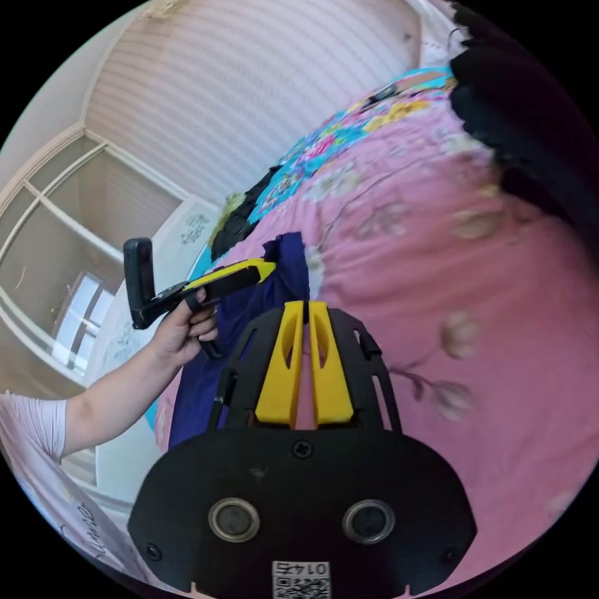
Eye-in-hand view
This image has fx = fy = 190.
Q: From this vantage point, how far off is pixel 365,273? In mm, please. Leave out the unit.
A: 207
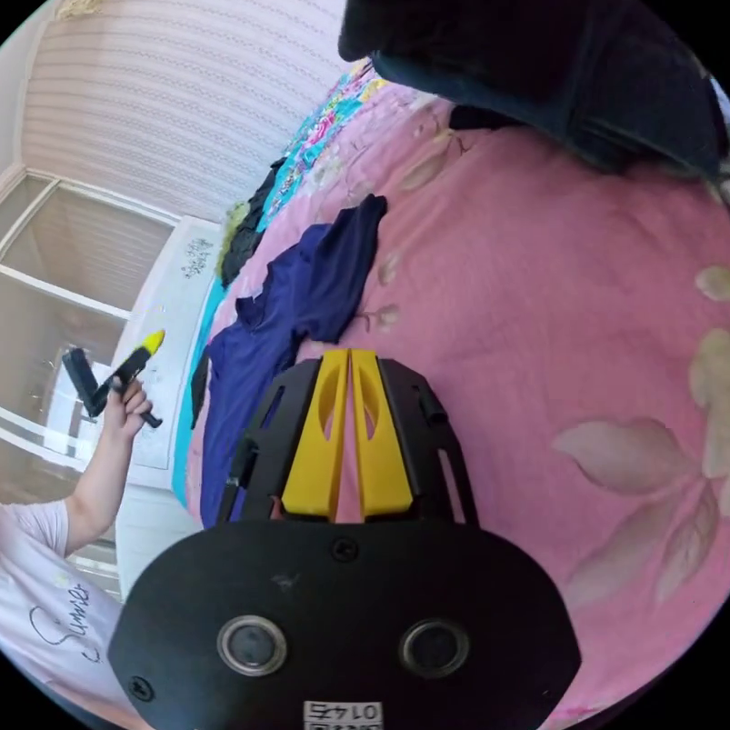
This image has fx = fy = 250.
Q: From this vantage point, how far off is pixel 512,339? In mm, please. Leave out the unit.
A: 125
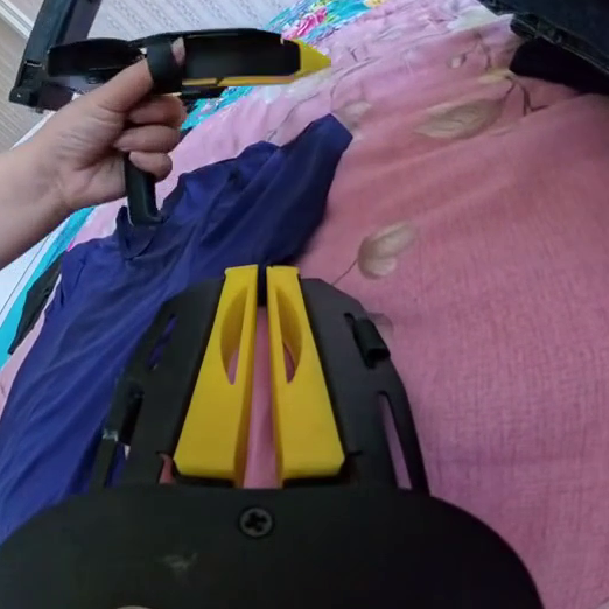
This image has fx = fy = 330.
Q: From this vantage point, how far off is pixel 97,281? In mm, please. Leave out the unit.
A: 443
